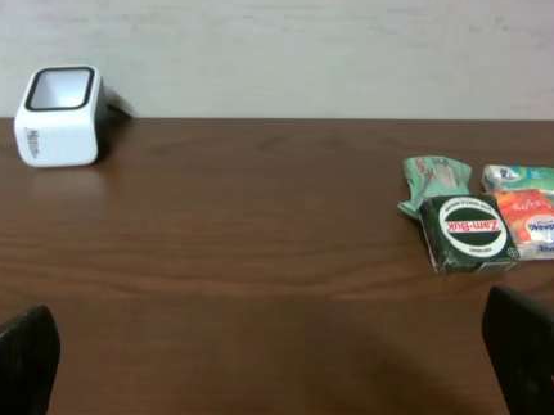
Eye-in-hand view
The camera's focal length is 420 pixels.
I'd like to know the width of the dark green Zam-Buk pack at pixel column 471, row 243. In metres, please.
about 0.064 m
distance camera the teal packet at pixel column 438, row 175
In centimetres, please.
about 41.7 cm
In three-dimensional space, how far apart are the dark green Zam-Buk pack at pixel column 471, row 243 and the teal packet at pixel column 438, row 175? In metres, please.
about 0.100 m
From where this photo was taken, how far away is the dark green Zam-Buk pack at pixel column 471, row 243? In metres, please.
about 0.335 m
